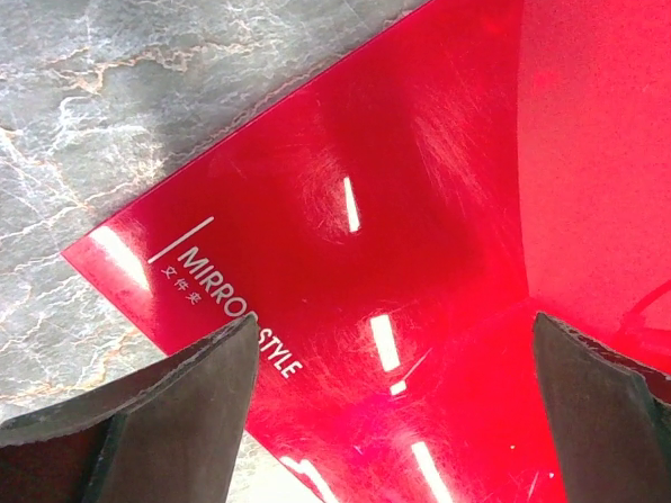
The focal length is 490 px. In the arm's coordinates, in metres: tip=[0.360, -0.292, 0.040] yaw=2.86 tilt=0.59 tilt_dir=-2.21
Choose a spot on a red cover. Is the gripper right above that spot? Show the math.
Red cover: at (547, 156)
Spot straight below the gripper: (380, 298)
Gap right in the picture ≈ 0.060 m
Gap up in the picture ≈ 0.048 m
Picture right, in the arm's axes = (cos(yaw), sin(yaw)) = (cos(2.86), sin(2.86)) = (-0.961, 0.278)
Picture up, in the arm's axes = (-sin(yaw), cos(yaw)) = (-0.278, -0.961)
Move = gap right × picture right + gap up × picture up = 0.060 × (-0.961, 0.278) + 0.048 × (-0.278, -0.961) = (-0.071, -0.029) m
Target = tip + move = (0.360, -0.292) + (-0.071, -0.029) = (0.289, -0.321) m
Distance to move = √((-0.071)² + (-0.029)²) = 0.077 m
Lined up (within 0.02 m)? 0.077 ≥ 0.02, so no
